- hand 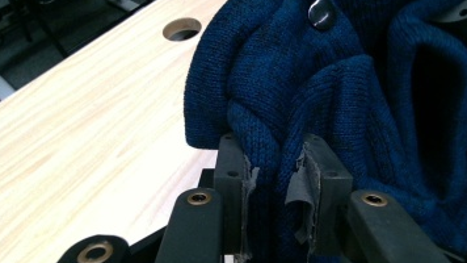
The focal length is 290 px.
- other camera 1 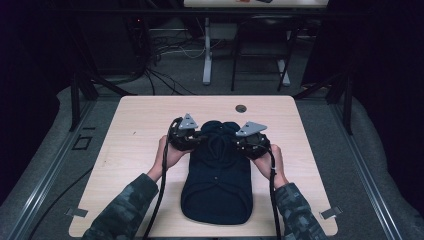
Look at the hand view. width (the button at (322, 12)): 1.2 centimetres.
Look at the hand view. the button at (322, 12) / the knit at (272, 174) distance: 7.6 centimetres.
